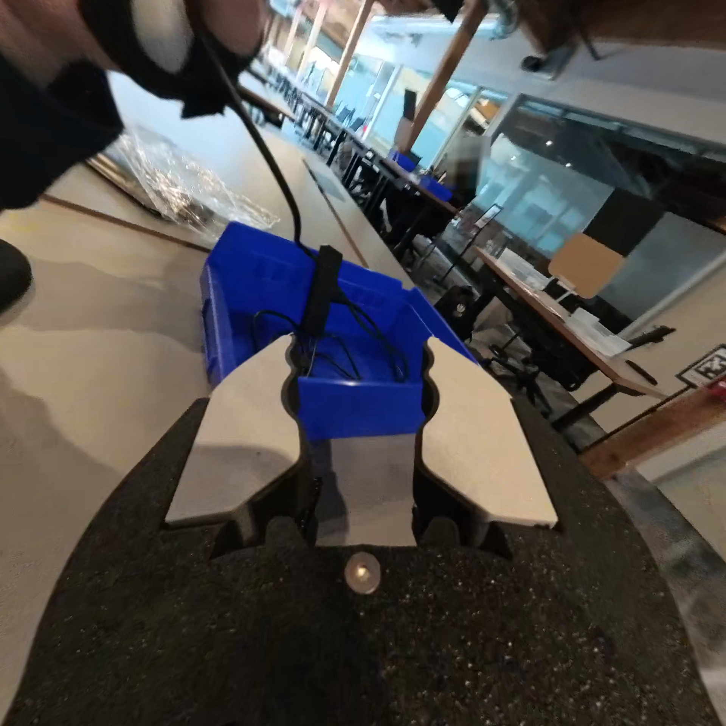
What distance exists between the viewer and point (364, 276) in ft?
1.38

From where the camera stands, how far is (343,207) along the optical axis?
104.5 centimetres

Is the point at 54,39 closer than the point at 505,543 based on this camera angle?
No

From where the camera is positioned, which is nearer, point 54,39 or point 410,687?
point 410,687

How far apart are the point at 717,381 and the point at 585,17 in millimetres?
5062

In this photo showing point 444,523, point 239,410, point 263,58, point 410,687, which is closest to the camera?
point 410,687

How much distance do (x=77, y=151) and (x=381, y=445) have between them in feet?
1.04

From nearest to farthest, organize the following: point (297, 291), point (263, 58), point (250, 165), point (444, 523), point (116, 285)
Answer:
point (444, 523) → point (116, 285) → point (297, 291) → point (250, 165) → point (263, 58)

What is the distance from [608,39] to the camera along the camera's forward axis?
3595 mm

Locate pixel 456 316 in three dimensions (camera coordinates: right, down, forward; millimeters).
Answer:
(782, -389, 2535)

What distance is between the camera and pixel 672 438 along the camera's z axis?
1.76 m

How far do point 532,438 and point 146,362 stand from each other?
299 millimetres

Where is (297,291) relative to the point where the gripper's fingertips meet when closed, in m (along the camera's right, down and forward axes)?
(-0.084, -0.082, 0.247)

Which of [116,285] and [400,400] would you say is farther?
[116,285]

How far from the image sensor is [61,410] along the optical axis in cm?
20.8

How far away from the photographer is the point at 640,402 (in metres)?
2.90

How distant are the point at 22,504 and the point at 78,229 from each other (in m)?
0.31

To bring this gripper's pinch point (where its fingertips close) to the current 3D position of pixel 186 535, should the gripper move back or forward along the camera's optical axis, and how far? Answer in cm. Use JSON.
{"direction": "back", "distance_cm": 8.5}

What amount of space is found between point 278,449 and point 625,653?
68 millimetres

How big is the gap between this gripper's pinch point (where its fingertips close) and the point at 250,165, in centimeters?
91.4

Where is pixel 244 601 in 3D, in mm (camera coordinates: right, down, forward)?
(-18, 35, 45)

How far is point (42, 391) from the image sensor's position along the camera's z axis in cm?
21.0

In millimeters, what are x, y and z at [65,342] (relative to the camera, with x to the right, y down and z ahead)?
(-236, -16, 241)

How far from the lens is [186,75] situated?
103 millimetres

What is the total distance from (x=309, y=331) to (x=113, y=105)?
240mm

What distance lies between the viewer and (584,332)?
154.8 centimetres

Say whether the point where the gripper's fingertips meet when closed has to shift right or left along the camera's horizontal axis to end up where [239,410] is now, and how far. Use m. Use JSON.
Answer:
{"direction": "left", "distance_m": 0.035}
